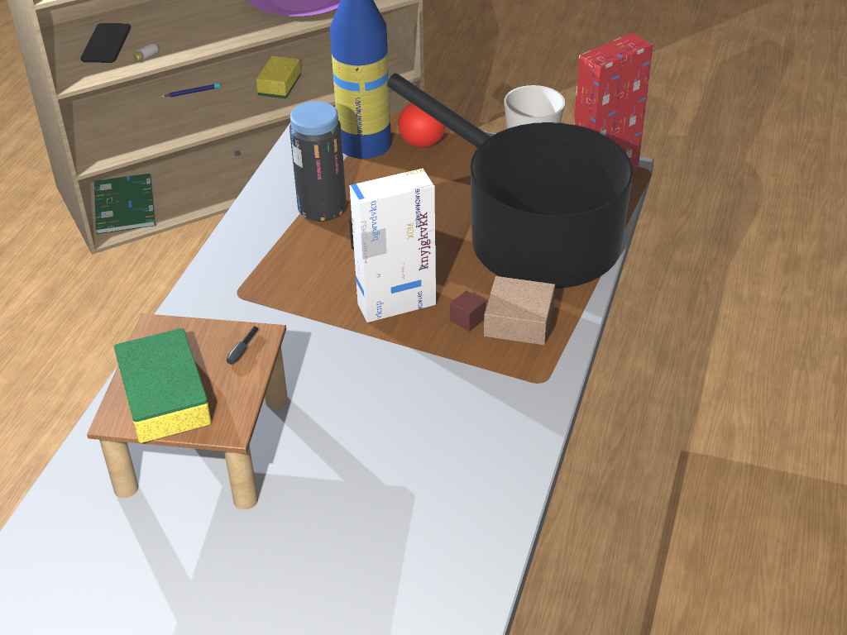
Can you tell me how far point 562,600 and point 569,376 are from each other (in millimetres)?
636

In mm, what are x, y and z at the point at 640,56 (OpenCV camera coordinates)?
(278, -334, 1594)

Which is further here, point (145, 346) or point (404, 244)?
point (404, 244)

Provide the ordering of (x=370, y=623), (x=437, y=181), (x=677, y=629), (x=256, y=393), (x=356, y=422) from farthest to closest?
1. (x=677, y=629)
2. (x=437, y=181)
3. (x=356, y=422)
4. (x=256, y=393)
5. (x=370, y=623)

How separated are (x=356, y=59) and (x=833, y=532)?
1.096m

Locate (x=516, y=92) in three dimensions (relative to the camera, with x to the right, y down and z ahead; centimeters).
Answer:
(12.7, -30.8, 170.2)

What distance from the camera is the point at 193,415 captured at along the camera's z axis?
4.018 ft

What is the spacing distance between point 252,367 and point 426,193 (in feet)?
0.935

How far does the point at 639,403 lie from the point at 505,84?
43.53 inches

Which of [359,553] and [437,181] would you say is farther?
[437,181]

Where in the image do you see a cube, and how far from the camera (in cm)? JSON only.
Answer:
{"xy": [467, 311], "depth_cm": 147.1}

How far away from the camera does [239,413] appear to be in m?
1.254

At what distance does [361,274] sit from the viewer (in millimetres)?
1463

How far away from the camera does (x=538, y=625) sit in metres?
1.909

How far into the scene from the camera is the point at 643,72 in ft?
5.304

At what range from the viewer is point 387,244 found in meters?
1.435

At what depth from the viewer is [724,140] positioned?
2.870m

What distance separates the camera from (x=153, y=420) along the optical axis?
1210 millimetres
